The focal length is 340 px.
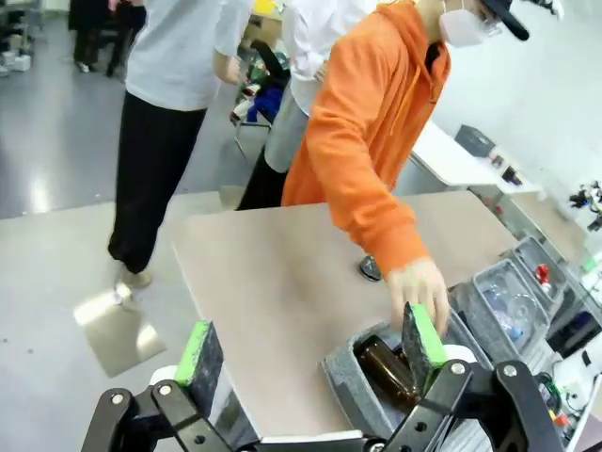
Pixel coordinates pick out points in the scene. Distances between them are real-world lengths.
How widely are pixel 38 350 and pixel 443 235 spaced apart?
1478 mm

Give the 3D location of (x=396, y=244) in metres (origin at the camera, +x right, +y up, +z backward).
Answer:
(0.134, -0.018, -0.476)

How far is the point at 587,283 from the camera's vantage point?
4.895ft

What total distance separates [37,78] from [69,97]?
1.918ft

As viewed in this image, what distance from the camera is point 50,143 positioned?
1715 millimetres

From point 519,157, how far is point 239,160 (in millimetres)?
2760

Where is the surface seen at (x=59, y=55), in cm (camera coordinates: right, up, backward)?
(-259.1, 188.1, -259.3)

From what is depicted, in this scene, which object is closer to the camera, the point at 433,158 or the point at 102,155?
the point at 433,158

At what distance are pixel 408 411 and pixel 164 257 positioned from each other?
1.324 metres

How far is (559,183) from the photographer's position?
8.695ft

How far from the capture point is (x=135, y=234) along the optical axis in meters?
1.135

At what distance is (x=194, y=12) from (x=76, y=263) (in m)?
1.171

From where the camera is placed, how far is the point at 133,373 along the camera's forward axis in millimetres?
1075

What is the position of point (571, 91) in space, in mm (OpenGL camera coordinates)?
(2593, 1351, -2336)

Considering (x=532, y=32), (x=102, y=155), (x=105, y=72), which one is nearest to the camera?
(x=102, y=155)

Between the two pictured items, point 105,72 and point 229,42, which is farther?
point 105,72

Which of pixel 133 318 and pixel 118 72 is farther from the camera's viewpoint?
pixel 118 72

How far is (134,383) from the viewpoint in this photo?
41.40 inches

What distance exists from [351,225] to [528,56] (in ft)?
10.316

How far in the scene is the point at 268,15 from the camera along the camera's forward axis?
11.382ft

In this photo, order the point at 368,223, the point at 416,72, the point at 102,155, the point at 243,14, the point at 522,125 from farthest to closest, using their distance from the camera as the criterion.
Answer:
the point at 522,125
the point at 102,155
the point at 416,72
the point at 243,14
the point at 368,223

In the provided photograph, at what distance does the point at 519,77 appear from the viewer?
2533 millimetres

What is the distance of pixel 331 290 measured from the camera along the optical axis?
0.632 m
